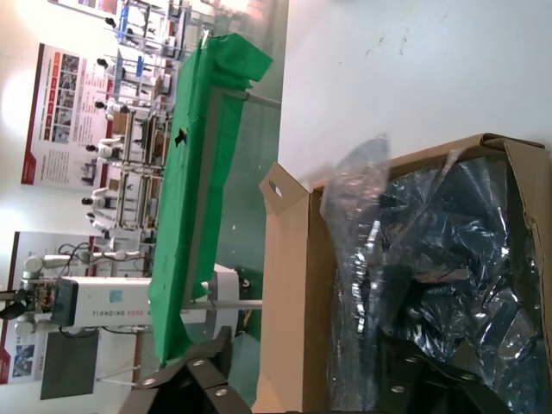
How much farther from the viewer is the spot at (84, 326) than the box wall at (285, 302)?
=> 1.7m
distance from camera to the spot at (259, 176)?
=> 2.6m
For my depth test, please say which of the spot at (457, 73) and the spot at (175, 289) is the farther object.
=> the spot at (175, 289)
Depth-wise, the packaging at (431, 260) or the spot at (226, 126): which comes first?
=> the packaging at (431, 260)
How far does the packaging at (431, 260) sit from the box wall at (285, 302)?
=> 0.2m
how about the spot at (172, 247), is it farther than 2m from the camera
Yes or no?
=> no
what's the real distance the spot at (175, 289) to the spot at (457, 73)
=> 1.1m
Measure the straight-line distance from the spot at (172, 247) to the spot at (259, 176).
=> 1.4m
